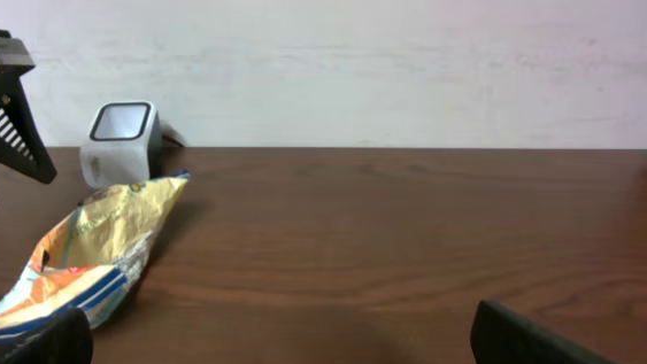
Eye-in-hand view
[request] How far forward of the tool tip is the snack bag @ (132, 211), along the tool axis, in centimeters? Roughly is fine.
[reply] Roughly 23 centimeters
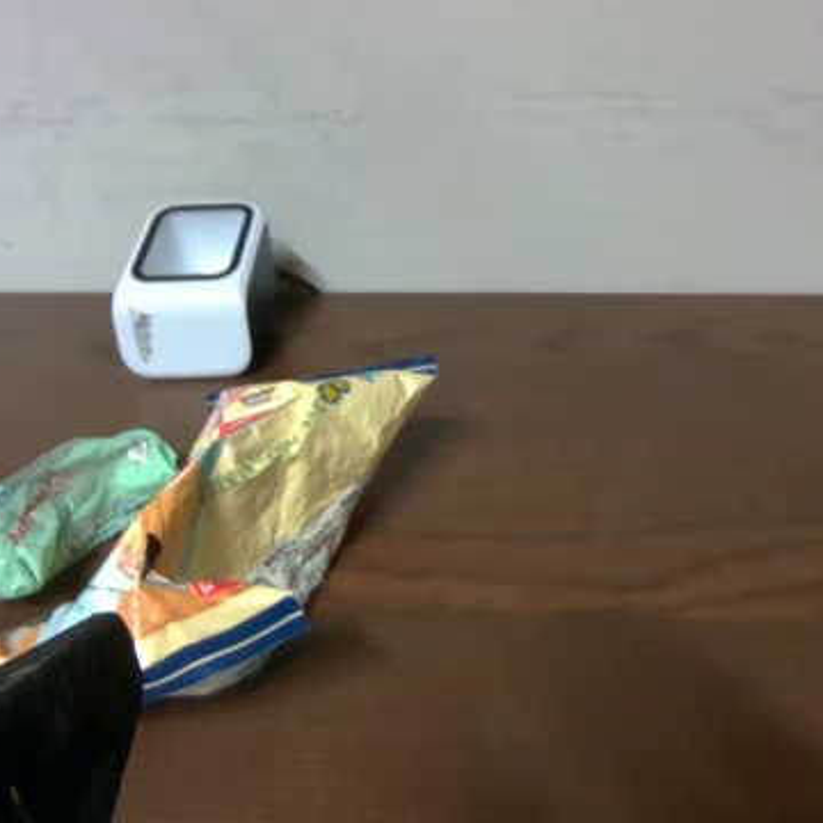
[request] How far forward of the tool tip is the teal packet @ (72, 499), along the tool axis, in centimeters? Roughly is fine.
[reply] Roughly 22 centimeters
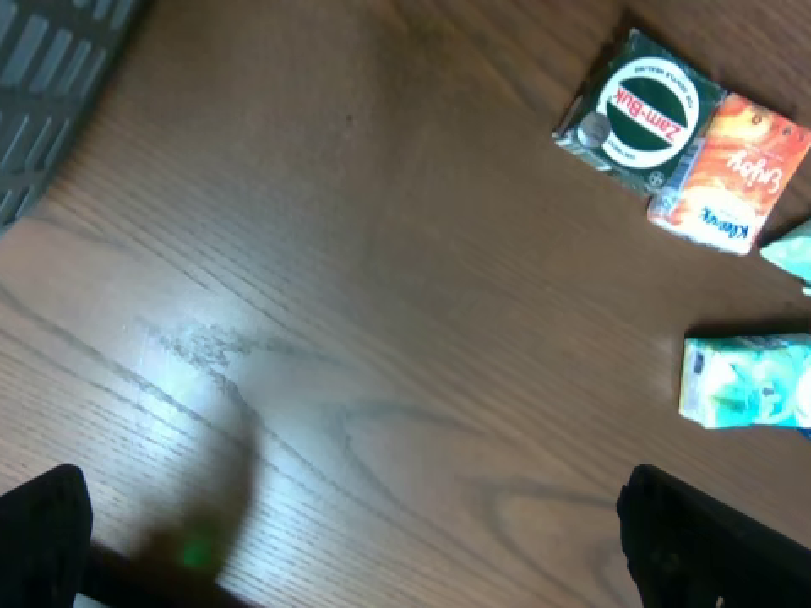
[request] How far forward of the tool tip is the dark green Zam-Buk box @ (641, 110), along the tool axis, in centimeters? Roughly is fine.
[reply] Roughly 23 centimeters
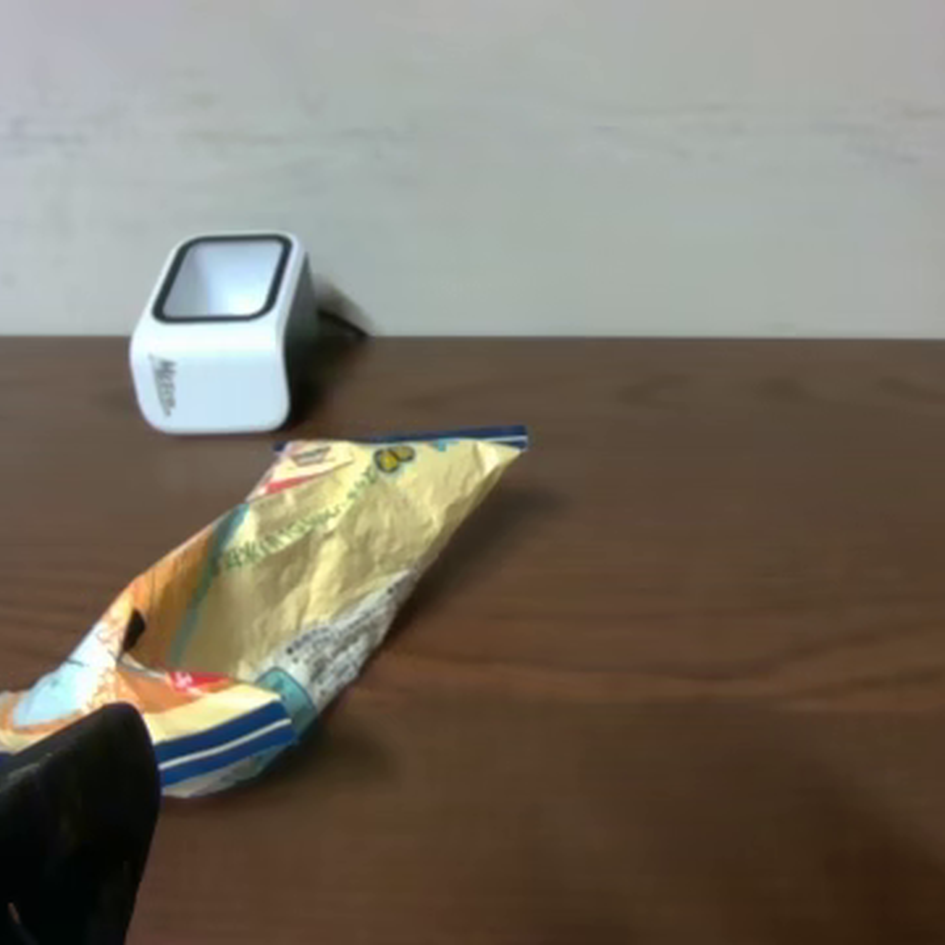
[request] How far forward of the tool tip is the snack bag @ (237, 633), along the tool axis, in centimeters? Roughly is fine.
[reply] Roughly 19 centimeters
